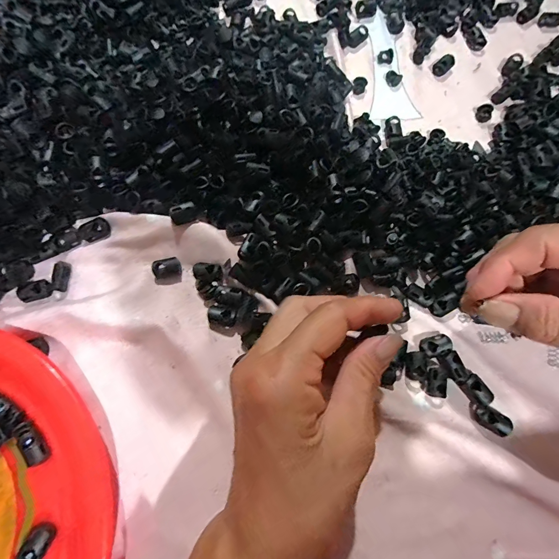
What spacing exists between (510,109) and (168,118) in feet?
0.97

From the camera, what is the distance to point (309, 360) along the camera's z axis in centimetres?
14.9

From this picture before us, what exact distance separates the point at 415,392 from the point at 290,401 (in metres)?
0.13

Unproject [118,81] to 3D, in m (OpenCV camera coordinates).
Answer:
(-0.126, -0.156, 0.264)

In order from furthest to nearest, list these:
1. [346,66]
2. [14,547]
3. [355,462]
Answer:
1. [346,66]
2. [14,547]
3. [355,462]

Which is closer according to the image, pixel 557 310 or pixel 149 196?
pixel 557 310

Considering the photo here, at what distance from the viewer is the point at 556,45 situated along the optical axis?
0.32 meters

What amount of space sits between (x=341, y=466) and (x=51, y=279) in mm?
229

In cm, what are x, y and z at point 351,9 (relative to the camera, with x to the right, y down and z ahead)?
(7.2, -26.7, 33.2)

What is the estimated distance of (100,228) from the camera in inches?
9.77

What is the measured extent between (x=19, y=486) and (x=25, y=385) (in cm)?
6.1

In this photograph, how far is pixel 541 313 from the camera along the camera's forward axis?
0.561 ft

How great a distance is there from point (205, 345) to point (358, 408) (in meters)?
0.12

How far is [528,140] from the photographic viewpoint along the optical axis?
0.28 m

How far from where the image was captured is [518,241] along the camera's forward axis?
0.18 m

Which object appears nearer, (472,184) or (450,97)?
(472,184)

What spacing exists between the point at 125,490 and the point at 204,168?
22.5 cm

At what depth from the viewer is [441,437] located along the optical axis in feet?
0.71

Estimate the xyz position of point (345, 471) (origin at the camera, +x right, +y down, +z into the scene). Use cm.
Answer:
(2.8, 8.0, 14.0)

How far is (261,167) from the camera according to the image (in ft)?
0.81

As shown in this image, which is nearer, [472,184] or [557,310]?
[557,310]

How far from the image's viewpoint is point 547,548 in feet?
0.68

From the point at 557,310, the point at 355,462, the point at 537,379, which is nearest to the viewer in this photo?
the point at 355,462
